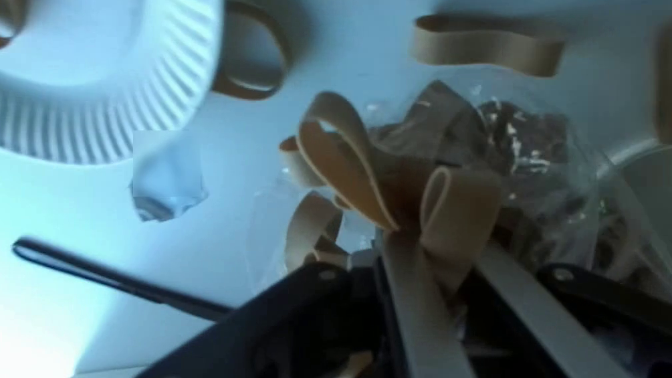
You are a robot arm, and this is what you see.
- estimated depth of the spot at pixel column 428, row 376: 7.7 centimeters
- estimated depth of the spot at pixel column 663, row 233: 23.3 centimeters
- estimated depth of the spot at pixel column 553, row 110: 20.3 centimeters
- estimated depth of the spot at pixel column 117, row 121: 23.9 centimeters
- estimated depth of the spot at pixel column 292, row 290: 11.0 centimeters
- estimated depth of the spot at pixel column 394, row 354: 9.2 centimeters
